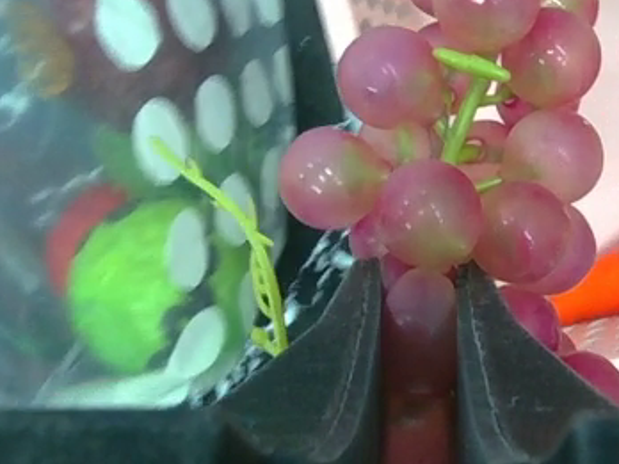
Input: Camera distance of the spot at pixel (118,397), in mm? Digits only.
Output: 277
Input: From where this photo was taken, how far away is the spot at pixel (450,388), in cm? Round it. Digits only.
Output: 12
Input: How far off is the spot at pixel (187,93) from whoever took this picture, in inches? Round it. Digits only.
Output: 12
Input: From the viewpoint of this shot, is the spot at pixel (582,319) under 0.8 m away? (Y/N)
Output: Y
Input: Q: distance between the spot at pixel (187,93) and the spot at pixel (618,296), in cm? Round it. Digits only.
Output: 19
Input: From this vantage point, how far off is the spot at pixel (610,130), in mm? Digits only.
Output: 334
